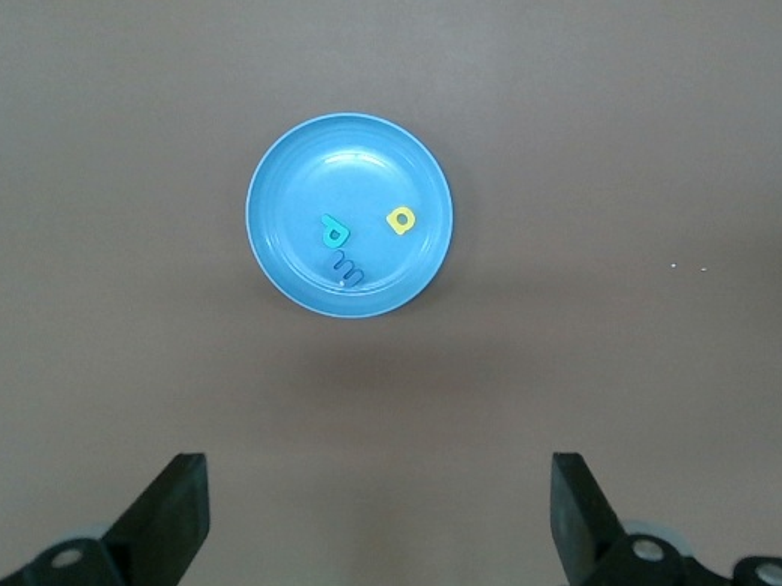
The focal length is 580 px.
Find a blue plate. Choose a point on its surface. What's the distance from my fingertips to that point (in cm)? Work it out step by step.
Where the fingertips would meet: at (381, 465), depth ≈ 16.4 cm
Blue plate: at (348, 200), depth ≈ 57.1 cm
Ahead = object depth - fingertip depth = 57.1 - 16.4 = 40.7 cm
Right of the fingertips ≈ -5.8 cm
Down from the fingertips ≈ -10.6 cm
Distance = √(ahead² + right² + down²) = √(40.7² + (-5.8)² + (-10.6)²) = 42.5 cm
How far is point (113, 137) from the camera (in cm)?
56.3
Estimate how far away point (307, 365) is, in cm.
60.6
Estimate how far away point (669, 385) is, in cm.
61.8
